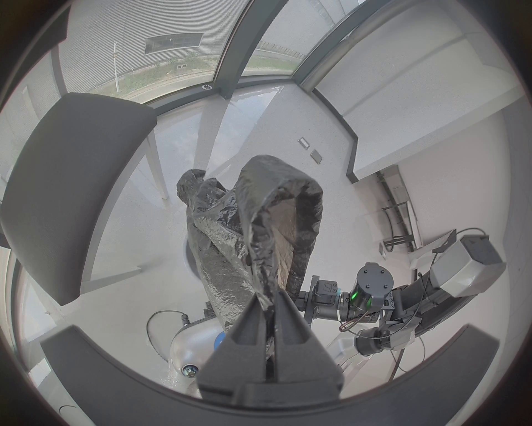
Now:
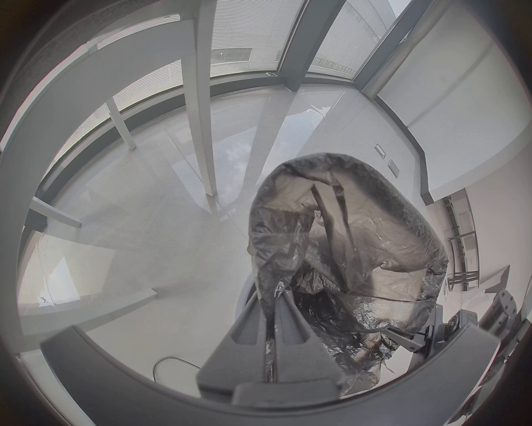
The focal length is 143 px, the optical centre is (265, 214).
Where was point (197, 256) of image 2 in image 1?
[162, 239]
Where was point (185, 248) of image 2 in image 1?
[154, 235]
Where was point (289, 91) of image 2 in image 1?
[223, 100]
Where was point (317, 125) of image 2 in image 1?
[245, 130]
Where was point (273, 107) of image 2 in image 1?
[207, 119]
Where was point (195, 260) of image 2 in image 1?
[161, 242]
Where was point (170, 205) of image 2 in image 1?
[139, 209]
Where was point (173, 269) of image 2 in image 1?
[148, 250]
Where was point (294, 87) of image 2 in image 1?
[227, 95]
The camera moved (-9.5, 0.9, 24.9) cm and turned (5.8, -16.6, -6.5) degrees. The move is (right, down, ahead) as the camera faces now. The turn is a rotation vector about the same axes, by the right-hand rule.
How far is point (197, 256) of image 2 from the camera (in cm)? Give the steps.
Same point in image 1: (162, 239)
Lens distortion: too large to triangulate
Depth by eye ≈ 34.7 cm
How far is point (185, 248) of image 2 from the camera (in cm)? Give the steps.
Same point in image 1: (154, 235)
Lens distortion: too large to triangulate
Depth by eye ≈ 34.4 cm
